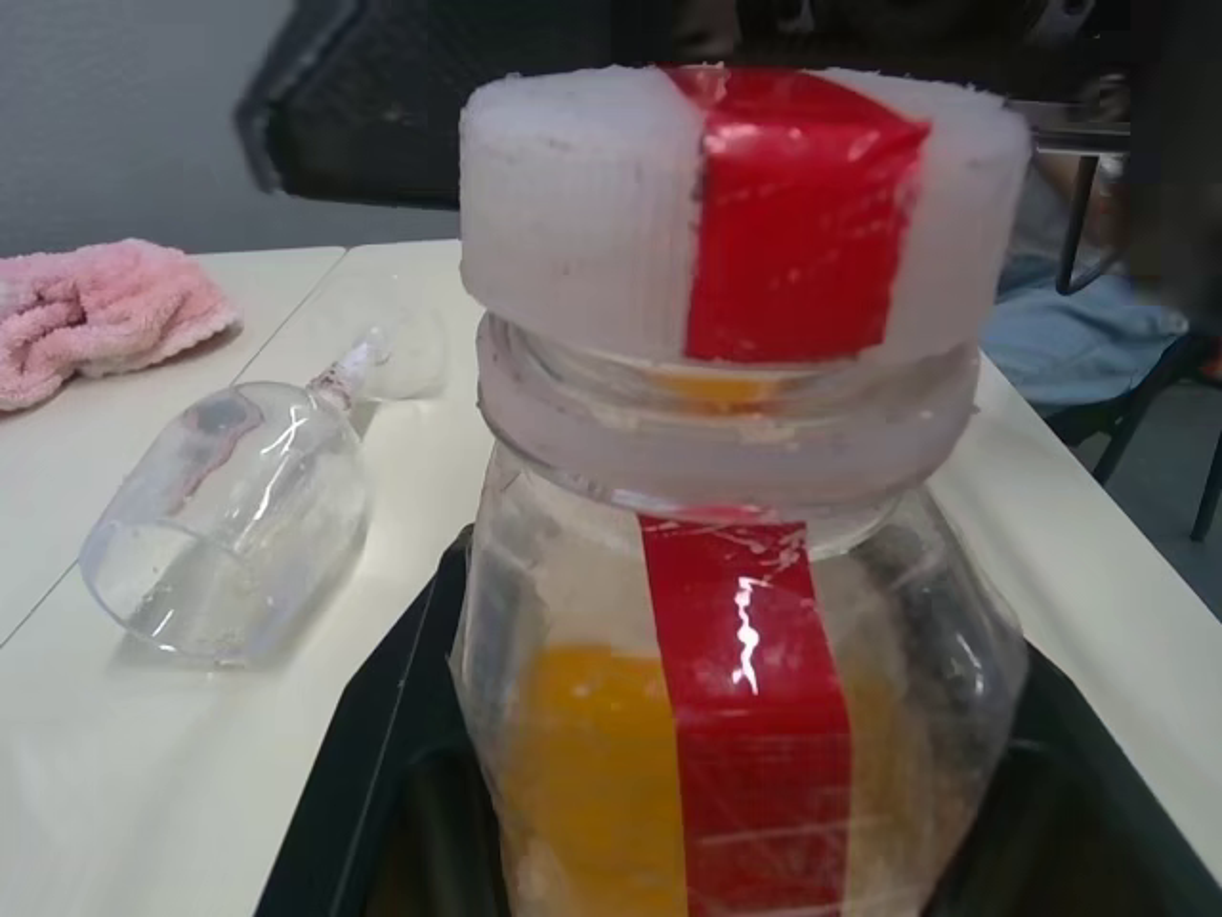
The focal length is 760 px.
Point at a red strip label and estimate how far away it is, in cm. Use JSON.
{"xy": [808, 180], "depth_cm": 5.7}
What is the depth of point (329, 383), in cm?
31.4
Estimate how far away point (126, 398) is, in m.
0.411
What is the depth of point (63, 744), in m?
0.225
